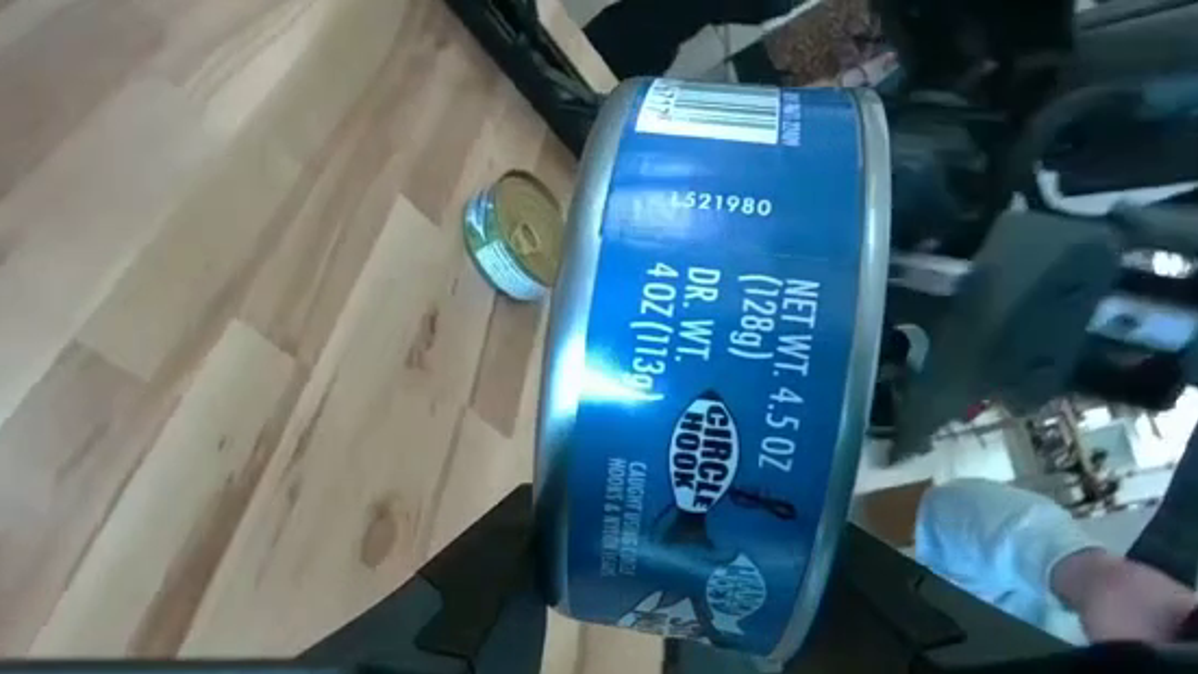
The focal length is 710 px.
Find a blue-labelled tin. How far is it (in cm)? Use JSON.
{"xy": [718, 307], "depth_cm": 7.5}
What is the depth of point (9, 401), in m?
0.24
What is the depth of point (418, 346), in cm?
40.6
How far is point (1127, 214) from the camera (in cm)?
17.7
